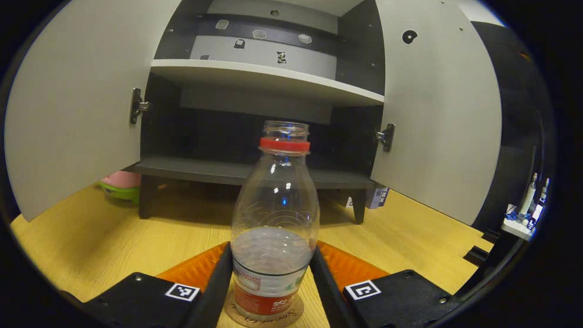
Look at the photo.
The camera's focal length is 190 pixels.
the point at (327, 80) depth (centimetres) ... 29
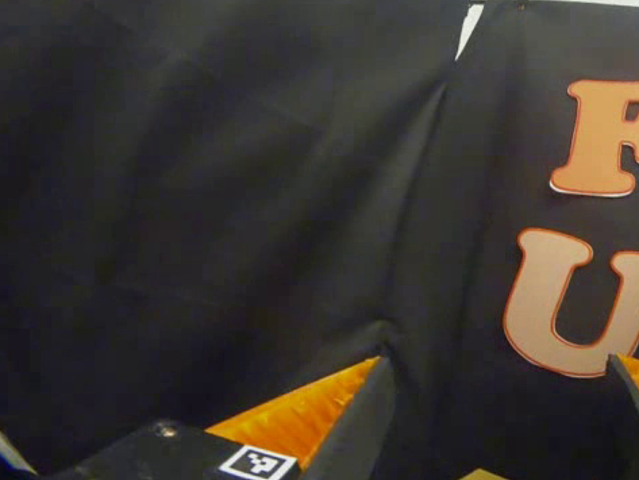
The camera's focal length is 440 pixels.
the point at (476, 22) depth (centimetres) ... 93
